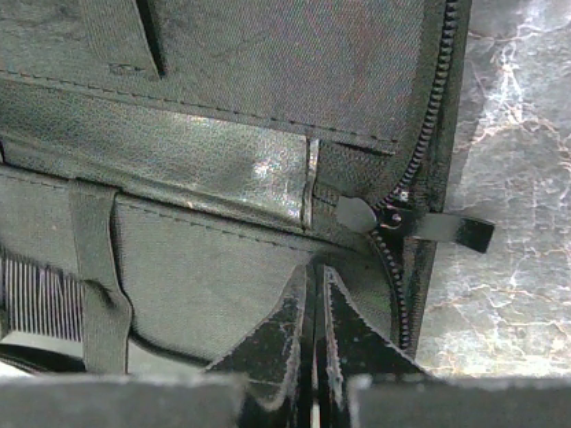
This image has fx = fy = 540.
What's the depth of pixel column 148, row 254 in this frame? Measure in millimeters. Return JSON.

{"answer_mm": 175}

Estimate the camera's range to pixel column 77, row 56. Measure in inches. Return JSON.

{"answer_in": 5.9}

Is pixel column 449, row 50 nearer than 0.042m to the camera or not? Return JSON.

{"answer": false}

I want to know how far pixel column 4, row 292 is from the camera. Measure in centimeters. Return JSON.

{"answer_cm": 20.8}

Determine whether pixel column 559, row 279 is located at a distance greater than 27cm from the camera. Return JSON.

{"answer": false}

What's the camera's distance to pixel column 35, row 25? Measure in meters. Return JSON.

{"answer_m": 0.150}

